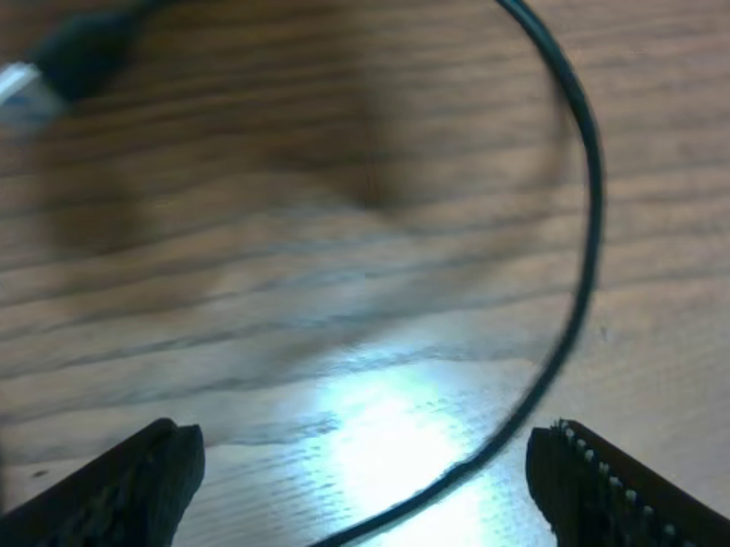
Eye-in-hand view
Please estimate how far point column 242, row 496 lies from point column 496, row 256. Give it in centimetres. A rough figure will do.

The distance is about 11 centimetres.

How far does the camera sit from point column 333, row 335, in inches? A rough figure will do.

That's 6 inches.

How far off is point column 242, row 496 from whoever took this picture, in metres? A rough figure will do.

Looks like 0.15 metres.

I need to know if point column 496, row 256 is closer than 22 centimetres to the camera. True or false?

true

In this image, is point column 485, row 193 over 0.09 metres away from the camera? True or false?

true

